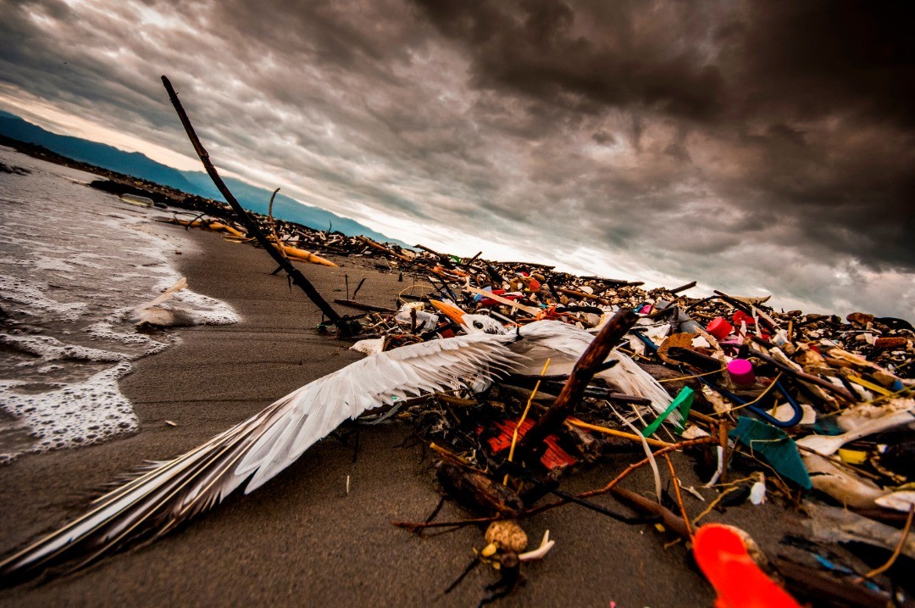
Q1. Is the driftwood piece at x=252, y=222 farther from the camera than the spot at pixel x=544, y=365? Return a boolean.
A1. True

Q2. Depth to the red plastic object at x=550, y=440, please.
A2. 548 mm.

Q3. Distance of the spot at pixel x=532, y=348 from the lens?
A3. 606 mm.

Q4. How far does the camera sit from the teal plastic piece at x=773, y=449?
A4. 523 mm.

Q5. Which one is farther, camera-wise: the spot at pixel x=269, y=450 or the spot at pixel x=814, y=455?
A5. The spot at pixel x=814, y=455.

Q6. Find the real distance, not the image one, between the driftwood piece at x=252, y=222 and the red plastic object at x=550, y=440.
A6. 722 mm.

Q7. How far apart are the spot at pixel x=544, y=365 and the teal plastic piece at x=773, y=449 in real space, point to point?
A7. 328 mm.

